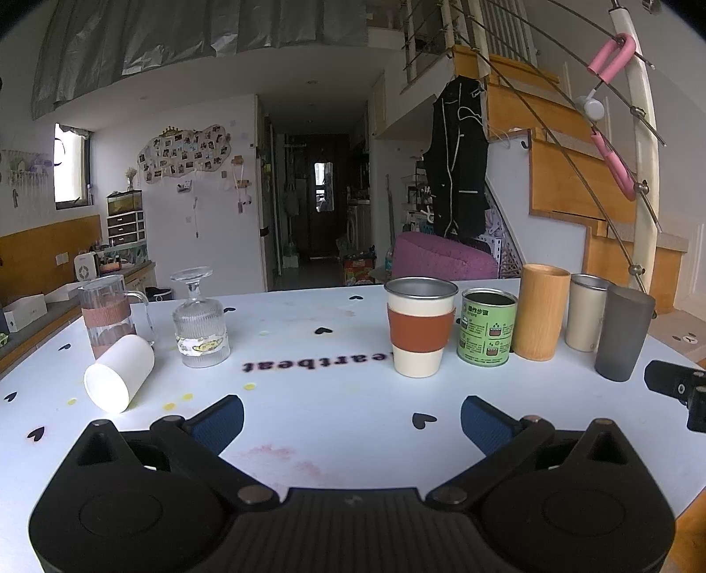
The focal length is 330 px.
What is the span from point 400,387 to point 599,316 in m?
0.30

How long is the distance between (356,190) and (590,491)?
4573 millimetres

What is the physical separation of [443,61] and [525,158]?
0.72 m

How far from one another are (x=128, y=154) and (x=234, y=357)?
3.05 meters

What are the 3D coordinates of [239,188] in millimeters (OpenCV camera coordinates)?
(-964, -1140, 2542)

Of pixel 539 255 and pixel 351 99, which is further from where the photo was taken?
pixel 351 99

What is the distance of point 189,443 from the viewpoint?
0.255 feet

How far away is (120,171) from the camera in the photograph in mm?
2250

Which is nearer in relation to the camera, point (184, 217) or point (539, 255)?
point (539, 255)

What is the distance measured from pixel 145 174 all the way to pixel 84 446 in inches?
125.42

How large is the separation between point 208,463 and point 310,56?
235.1 cm

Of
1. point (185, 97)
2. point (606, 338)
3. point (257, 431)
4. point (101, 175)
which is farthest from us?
point (101, 175)

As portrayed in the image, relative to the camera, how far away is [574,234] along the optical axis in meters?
0.63

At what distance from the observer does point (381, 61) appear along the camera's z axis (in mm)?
1740

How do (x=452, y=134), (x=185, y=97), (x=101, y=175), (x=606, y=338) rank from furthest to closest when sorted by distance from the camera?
(x=101, y=175) → (x=185, y=97) → (x=452, y=134) → (x=606, y=338)

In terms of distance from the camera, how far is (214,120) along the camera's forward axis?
227.8 cm

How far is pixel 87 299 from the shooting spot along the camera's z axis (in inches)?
12.71

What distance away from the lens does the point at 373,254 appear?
3.02 m

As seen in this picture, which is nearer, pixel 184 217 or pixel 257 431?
pixel 257 431

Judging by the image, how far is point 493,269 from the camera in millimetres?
966

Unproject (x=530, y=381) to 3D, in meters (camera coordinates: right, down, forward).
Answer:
(0.209, 0.071, 0.345)

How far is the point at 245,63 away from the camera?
1.58 m

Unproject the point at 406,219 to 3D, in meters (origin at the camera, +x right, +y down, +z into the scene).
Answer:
(0.383, -0.731, 2.265)
